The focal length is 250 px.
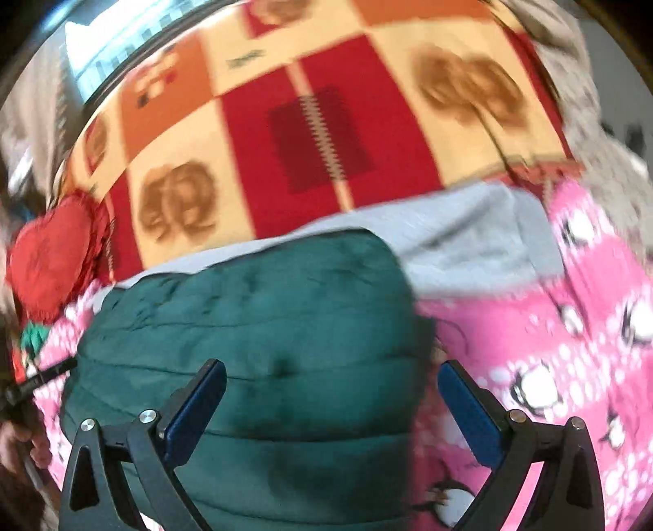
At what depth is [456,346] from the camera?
203mm

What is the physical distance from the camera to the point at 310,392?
0.131 meters

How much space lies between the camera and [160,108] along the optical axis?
0.301 meters

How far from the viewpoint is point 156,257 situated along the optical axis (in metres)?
0.398

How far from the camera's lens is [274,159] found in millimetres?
319

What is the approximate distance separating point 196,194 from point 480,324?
429 millimetres

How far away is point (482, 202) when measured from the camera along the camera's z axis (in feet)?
0.778

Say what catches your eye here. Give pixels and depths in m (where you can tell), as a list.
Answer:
- pink blanket (551, 347)
- grey garment (469, 241): 0.260 m
- green garment (253, 311): 0.189 m

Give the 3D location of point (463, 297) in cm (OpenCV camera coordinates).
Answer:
(13.8, 0.7, 23.3)

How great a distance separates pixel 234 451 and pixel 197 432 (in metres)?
0.048

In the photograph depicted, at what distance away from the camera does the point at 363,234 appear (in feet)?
0.751

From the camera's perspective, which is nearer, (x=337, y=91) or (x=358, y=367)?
(x=358, y=367)

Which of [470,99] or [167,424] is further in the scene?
[470,99]

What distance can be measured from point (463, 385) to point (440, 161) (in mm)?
301

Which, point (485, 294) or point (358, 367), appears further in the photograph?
point (485, 294)

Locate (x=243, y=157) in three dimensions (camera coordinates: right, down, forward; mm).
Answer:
(-127, -197, 323)

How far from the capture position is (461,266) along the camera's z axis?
243 millimetres

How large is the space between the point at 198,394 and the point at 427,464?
158mm
